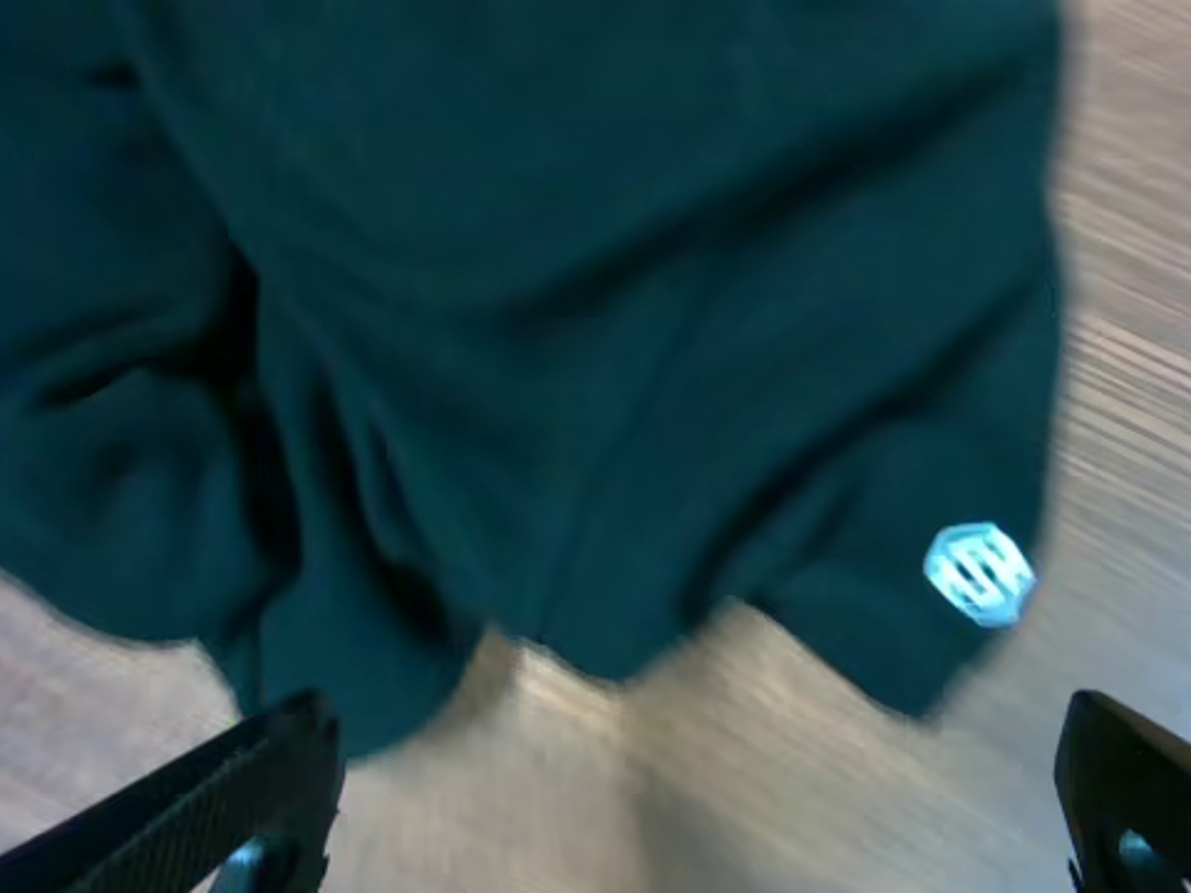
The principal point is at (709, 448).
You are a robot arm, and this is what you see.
[request] Using a camera-centered coordinate system with x forward, y right, z down, where is the white logo, in cm?
[reply] (15.4, 5.2, 2.3)
